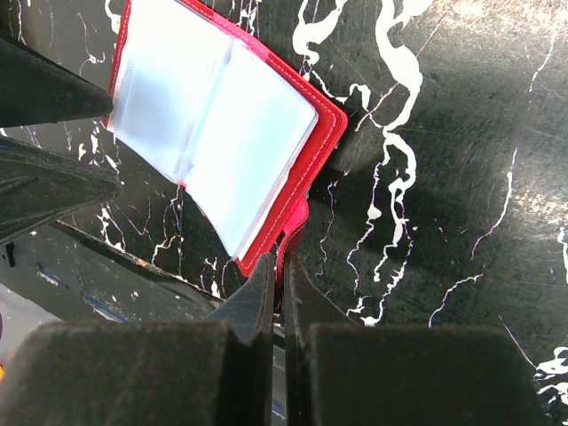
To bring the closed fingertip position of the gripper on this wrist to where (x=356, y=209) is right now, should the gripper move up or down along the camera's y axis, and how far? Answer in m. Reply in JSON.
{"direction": "up", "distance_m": 0.024}

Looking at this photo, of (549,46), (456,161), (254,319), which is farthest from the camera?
(456,161)

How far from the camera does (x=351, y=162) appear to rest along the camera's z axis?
177mm

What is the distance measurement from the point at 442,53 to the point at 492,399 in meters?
0.149

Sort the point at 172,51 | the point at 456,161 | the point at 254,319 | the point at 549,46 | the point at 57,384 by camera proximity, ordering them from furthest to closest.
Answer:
the point at 172,51 → the point at 456,161 → the point at 549,46 → the point at 254,319 → the point at 57,384

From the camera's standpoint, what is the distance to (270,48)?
17.6cm

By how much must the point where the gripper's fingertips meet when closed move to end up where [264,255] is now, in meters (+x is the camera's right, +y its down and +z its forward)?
(-0.006, -0.004, -0.007)

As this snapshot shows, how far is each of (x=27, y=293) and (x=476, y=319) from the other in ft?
1.537

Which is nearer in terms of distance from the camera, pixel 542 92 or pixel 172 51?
pixel 542 92

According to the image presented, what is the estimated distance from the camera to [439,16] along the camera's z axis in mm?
140

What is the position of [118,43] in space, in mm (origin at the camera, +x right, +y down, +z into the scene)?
(-101, -105, 209)

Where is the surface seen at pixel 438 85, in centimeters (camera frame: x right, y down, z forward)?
(6.6, -5.6, 14.8)

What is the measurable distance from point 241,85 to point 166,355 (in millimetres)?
162

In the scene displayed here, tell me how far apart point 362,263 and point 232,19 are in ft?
0.484

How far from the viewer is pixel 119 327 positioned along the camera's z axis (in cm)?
3.3

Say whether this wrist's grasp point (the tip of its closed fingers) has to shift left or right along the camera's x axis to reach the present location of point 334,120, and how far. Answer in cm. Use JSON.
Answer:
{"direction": "right", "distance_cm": 2.2}

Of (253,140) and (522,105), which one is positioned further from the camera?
(253,140)

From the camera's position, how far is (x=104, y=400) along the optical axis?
29 mm

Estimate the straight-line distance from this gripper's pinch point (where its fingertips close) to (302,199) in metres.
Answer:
0.032

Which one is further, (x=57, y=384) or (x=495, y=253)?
(x=495, y=253)

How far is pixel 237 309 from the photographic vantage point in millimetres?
86

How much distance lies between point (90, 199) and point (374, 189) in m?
0.137

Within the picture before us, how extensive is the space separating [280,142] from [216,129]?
0.152ft

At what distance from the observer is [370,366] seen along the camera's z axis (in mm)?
31

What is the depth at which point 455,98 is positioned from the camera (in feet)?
0.481

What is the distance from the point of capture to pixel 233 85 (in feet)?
0.579

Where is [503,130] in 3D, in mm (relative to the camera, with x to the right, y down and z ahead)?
(91, -36, 143)
